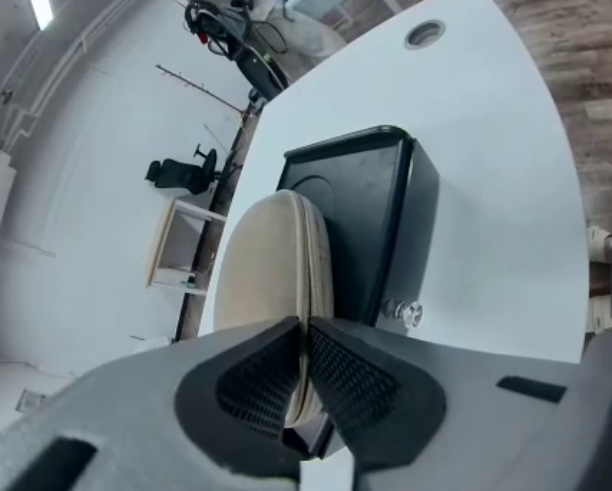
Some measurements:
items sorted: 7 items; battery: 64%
Operator: what is distance of the white table at pixel (x=486, y=177) to the camera
Use cm. Number only.
Robot: 13.8
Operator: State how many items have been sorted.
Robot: 7 items
Operator: If I'm looking through this camera, how far away is the black tray at pixel (x=366, y=198), in cm? Number only.
Robot: 14.2
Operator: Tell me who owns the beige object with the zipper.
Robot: The photo can't show who owns it.
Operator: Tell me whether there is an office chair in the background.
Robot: Yes, a dark office chair is in the background.
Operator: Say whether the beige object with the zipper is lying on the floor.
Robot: No, it is held between the gripper's fingers.
